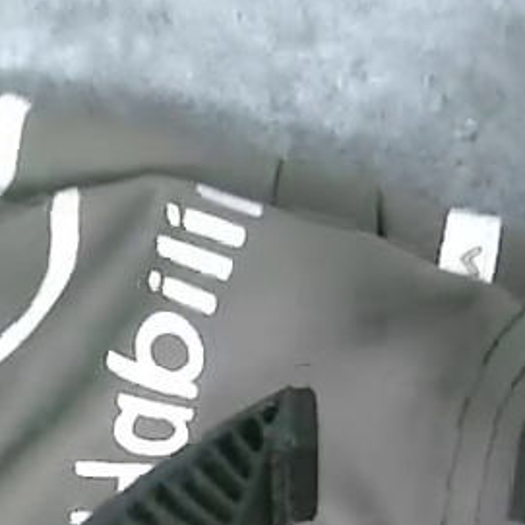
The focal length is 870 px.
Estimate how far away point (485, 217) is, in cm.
16.6
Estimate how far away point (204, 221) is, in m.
0.152
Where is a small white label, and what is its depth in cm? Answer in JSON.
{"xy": [467, 245], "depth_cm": 16.0}
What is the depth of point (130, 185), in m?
0.150
